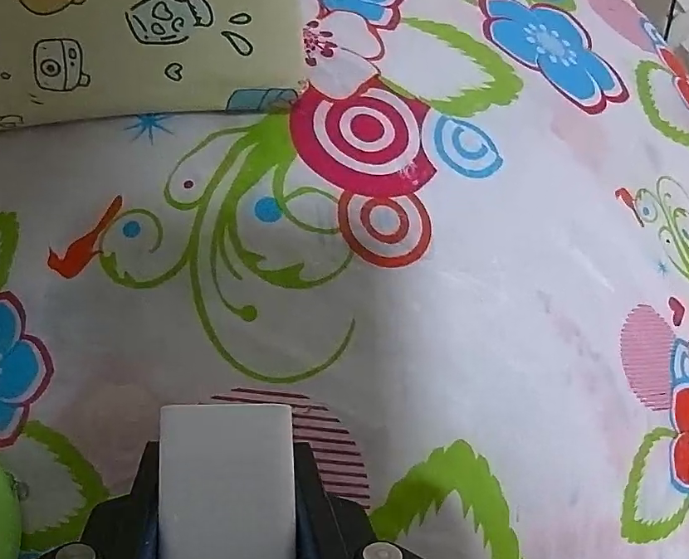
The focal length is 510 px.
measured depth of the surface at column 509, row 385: 14.2 cm
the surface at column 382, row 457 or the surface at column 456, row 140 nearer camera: The surface at column 382, row 457
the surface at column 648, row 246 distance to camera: 17.6 cm
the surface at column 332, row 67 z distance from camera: 18.5 cm
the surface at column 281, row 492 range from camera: 8.6 cm
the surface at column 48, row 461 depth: 11.1 cm
